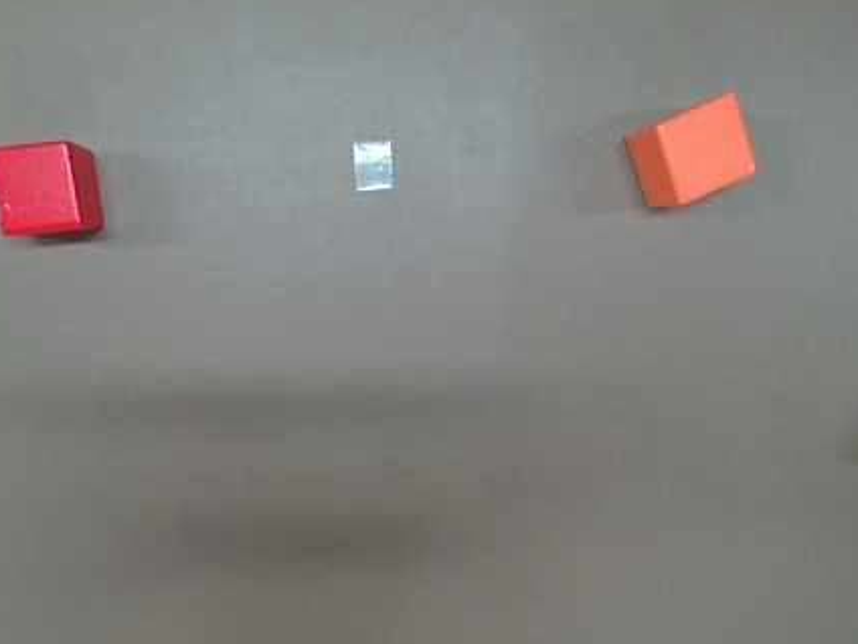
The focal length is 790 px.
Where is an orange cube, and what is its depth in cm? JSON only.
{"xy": [691, 154], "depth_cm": 46.4}
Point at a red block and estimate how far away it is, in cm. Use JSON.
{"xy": [43, 181], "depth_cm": 45.6}
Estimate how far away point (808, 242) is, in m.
0.523
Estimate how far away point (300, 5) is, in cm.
48.0
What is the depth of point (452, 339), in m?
0.532
